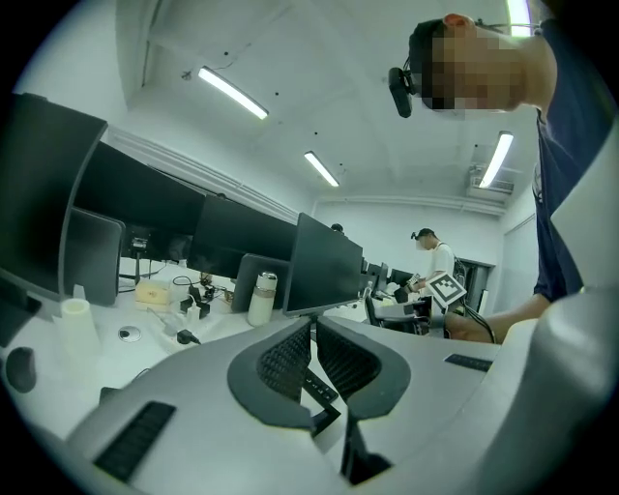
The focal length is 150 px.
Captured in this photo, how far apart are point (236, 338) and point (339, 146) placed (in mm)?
3640

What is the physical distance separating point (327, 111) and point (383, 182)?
241.7cm

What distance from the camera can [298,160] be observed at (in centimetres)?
356.6

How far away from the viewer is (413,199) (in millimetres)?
2999

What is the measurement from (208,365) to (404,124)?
3.224m

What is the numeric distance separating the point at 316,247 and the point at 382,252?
3.474 meters

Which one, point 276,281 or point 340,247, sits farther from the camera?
point 340,247

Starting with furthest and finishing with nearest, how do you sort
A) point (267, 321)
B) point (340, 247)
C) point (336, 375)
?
1. point (340, 247)
2. point (267, 321)
3. point (336, 375)

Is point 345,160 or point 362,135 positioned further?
point 345,160

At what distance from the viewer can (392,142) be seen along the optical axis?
227.9 cm

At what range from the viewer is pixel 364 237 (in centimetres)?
380.8

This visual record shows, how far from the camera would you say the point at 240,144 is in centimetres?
271.0

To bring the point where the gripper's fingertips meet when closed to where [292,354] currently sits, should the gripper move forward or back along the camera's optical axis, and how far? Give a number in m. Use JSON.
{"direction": "back", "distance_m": 0.031}

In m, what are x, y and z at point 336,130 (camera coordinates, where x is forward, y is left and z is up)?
(2.412, -0.526, 2.291)

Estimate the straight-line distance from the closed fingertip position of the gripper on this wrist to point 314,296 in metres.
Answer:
0.402

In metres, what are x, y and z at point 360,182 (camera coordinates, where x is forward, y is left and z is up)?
(3.938, -1.484, 1.863)

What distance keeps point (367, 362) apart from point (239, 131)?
13.038ft

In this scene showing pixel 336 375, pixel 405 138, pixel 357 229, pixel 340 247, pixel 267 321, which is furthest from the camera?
pixel 357 229

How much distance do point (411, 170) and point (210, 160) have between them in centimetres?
440.2

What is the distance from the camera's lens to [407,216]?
128.90 inches

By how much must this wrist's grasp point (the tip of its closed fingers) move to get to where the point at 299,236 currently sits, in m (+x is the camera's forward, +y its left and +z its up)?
(0.328, 0.038, 0.082)

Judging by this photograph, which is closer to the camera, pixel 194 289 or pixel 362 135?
pixel 194 289

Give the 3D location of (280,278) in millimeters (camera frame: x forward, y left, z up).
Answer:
(661, 132, -154)

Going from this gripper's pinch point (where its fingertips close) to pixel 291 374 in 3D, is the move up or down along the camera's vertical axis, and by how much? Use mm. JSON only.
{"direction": "down", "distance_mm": 29}

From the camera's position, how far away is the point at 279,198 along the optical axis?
3791 millimetres

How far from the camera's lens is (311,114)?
7.070 ft

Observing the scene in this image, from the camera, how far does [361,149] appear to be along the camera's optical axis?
2749mm
